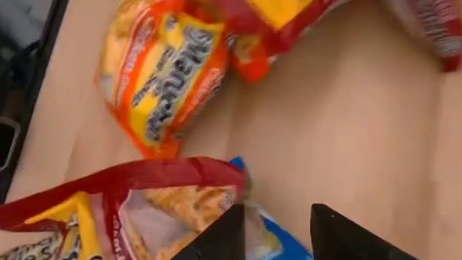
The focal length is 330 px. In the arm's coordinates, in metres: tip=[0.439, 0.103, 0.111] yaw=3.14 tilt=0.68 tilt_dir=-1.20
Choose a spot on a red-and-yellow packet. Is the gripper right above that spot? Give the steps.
Red-and-yellow packet: pixel (164, 52)
Going straight down, the gripper lands at: (314, 231)
Offset right in the picture ≈ -0.083 m
Offset up in the picture ≈ 0.109 m
Picture right, in the arm's axes = (cos(yaw), sin(yaw)) = (cos(3.14), sin(3.14)) = (-1.000, 0.002)
Picture up, in the arm's axes = (-sin(yaw), cos(yaw)) = (-0.002, -1.000)
Move = offset right · picture right + offset up · picture up = -0.083 · (-1.000, 0.002) + 0.109 · (-0.002, -1.000) = (0.083, -0.109) m
Target = tip + move = (0.439, 0.103) + (0.083, -0.109) = (0.522, -0.006) m
Distance to move = √(0.083² + (-0.109)²) = 0.137 m
Lined up (within 0.02 m)? 0.137 ≥ 0.02, so no
